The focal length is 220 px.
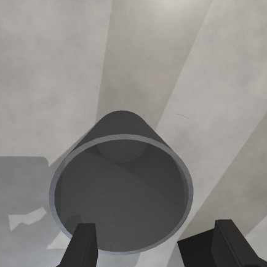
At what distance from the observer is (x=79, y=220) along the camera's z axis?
0.496 feet

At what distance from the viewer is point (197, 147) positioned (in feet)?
0.800

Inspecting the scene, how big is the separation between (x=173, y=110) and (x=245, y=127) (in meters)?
0.086

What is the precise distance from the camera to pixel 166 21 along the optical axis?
0.200m

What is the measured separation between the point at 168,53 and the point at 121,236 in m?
0.165

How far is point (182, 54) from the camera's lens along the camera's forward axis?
8.28 inches

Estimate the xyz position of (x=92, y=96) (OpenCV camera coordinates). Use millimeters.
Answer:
(-41, -36, 219)

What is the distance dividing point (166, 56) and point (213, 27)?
50mm

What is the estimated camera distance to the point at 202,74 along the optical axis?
217 mm

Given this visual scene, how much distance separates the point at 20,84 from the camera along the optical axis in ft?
0.695

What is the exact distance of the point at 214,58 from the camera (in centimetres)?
21.3

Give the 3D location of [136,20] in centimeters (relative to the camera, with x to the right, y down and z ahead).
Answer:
(0.3, -10.1, 19.9)

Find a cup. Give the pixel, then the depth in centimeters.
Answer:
[122, 186], 20.4 centimeters

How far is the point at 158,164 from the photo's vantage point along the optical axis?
19.4 cm

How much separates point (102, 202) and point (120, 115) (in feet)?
0.240
